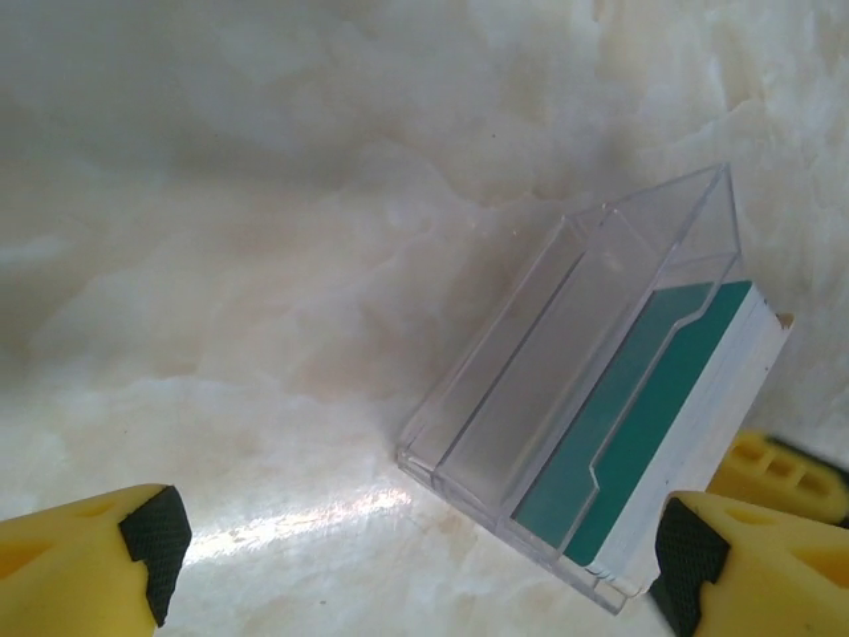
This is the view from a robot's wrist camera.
What's the distance from the claw tips to the credit cards located at 650,413?
A) 15.2 centimetres B) 7.4 centimetres C) 3.6 centimetres D) 31.1 centimetres

B) 7.4 centimetres

